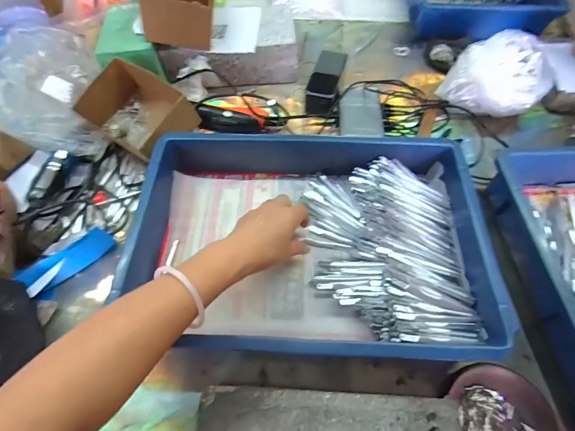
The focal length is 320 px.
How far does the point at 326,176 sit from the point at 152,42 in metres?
0.364

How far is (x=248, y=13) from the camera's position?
2.053ft

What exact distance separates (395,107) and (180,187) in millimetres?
408

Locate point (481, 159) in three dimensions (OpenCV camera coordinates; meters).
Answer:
(0.323, -0.093, 0.529)

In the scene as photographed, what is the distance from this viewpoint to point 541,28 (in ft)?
2.188

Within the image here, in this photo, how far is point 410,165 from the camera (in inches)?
19.12

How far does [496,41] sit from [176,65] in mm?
553

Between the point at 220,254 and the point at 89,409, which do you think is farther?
the point at 220,254

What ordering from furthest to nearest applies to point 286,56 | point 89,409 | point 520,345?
point 286,56 → point 520,345 → point 89,409

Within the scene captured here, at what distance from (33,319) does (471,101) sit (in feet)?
2.351

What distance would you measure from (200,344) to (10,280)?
0.230m

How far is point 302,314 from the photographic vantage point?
15.78 inches

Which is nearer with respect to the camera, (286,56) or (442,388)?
(442,388)

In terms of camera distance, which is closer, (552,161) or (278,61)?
(552,161)

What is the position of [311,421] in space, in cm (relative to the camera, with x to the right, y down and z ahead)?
(2.3, 19.2, 29.7)

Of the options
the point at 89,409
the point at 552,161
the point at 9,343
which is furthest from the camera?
the point at 552,161

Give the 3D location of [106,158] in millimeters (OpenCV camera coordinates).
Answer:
(-304, -96, 532)

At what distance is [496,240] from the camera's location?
463 millimetres

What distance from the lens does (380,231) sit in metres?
0.415

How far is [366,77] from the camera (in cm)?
64.0

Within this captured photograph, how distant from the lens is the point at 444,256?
409 millimetres

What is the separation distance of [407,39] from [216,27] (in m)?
0.419

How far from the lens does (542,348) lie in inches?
14.81
